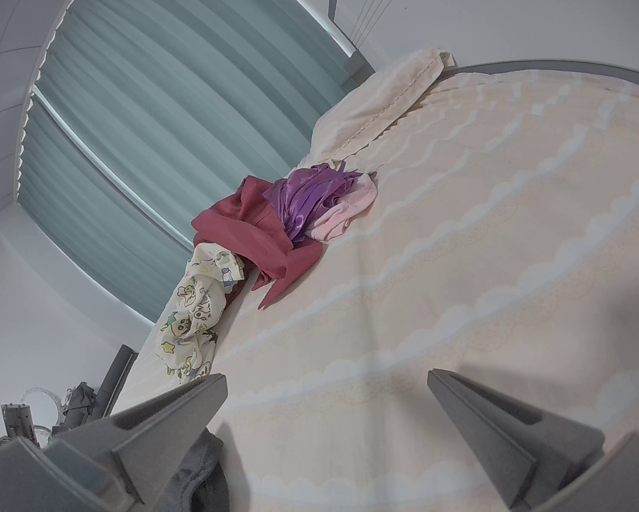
Range to point <306, 101>, in centimeters? A rough figure will do.
Answer:
119
What's the extra depth of point <143, 287> beyond point <390, 348>, in centimeters? A rough figure will do.
Answer:
189
Is it more than 50 centimetres from the camera to point <253, 77>? (yes/no)
Answer:
yes
Point <489, 226> or point <445, 214>, which one's closer?
Answer:
point <489, 226>
is point <290, 368> further away than 38 centimetres from cam
(yes/no)
Answer:
no
